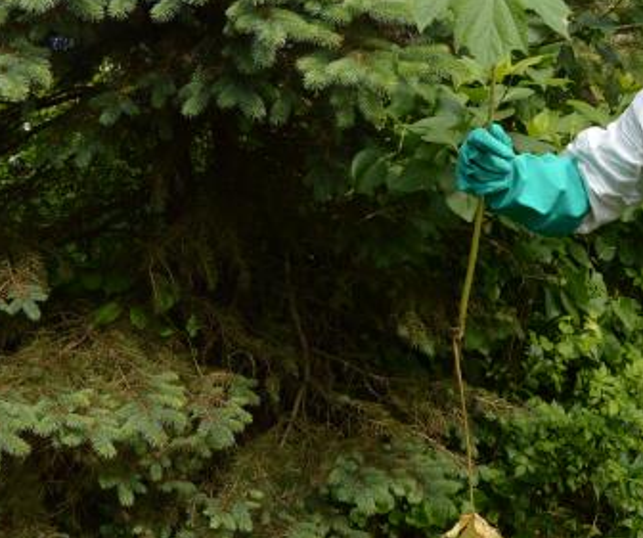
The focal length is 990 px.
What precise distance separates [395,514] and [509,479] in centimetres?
40

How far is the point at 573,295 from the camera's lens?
323 centimetres

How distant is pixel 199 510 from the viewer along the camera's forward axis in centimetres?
279

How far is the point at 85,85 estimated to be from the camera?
3.14 meters

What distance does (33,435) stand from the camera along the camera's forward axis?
2.73 metres

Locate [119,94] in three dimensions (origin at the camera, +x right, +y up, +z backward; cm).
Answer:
(-51, 44, -254)

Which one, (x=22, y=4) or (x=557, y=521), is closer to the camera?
(x=22, y=4)

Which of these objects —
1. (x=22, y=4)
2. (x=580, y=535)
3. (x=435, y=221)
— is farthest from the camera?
(x=580, y=535)

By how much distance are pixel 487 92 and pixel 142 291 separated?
124 centimetres

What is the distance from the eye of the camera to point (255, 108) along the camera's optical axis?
2.43 metres

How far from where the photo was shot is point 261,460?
2.90 meters

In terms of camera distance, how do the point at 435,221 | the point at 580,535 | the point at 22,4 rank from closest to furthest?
1. the point at 22,4
2. the point at 435,221
3. the point at 580,535

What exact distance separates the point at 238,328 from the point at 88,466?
1.90 feet

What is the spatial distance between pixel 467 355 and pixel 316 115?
3.96 feet

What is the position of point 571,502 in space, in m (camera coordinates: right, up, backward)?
(0.86, -0.81, -3.38)

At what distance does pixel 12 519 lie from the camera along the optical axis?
2780 millimetres

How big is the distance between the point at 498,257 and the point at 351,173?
0.88 m

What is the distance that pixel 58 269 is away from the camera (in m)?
2.97

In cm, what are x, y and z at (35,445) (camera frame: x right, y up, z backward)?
(-80, -49, -284)

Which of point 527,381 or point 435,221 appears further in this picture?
point 527,381

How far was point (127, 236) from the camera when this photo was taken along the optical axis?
3116 millimetres

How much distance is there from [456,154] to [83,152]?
99cm

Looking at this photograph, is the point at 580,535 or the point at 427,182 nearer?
the point at 427,182
